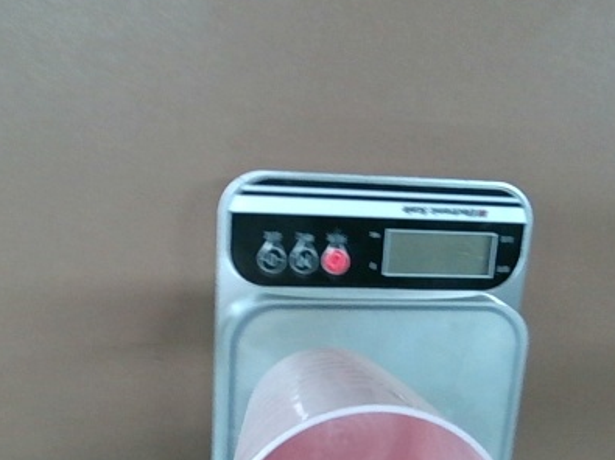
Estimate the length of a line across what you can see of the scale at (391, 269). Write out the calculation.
True span ≈ 14.3 cm
Edge pixels: (216, 331), (527, 338)
Span in the image = √((527 − 216)² + (338 − 331)²) = 311 px
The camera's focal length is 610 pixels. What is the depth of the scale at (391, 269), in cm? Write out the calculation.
Distance = focal length × true span / span in the image = 610 × 14.3 / 311 = 28.0 cm
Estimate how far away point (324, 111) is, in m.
0.269
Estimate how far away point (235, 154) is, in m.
0.268
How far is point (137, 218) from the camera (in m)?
0.269
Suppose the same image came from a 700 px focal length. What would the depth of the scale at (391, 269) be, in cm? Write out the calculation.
Distance = focal length × true span / span in the image = 700 × 14.3 / 311 = 32.2 cm
